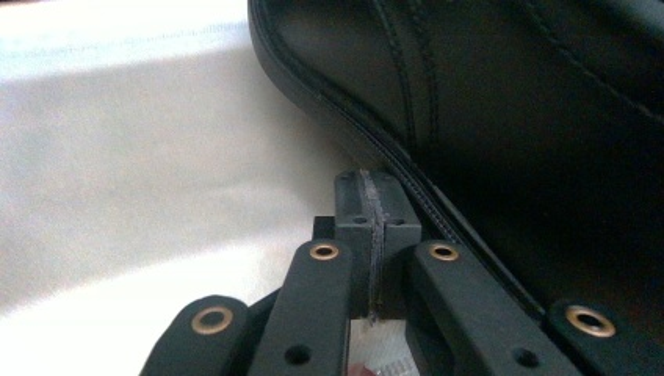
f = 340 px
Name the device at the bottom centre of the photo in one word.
Gripper
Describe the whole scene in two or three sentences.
A dark gripper with brass-coloured rings at its joints reaches up from the bottom of the view, its fingers closed together. To the right is a large black, leather-like item with stitched seams and a piped edge. The background on the left is pale and plain, with some shadow.
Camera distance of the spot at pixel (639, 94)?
7.8 cm
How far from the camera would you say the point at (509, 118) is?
9.7 cm
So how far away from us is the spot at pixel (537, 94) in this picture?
9.0 cm
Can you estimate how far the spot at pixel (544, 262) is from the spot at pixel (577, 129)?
3.6 cm
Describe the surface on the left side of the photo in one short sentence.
It is a plain, whitish surface with soft shadows across it.
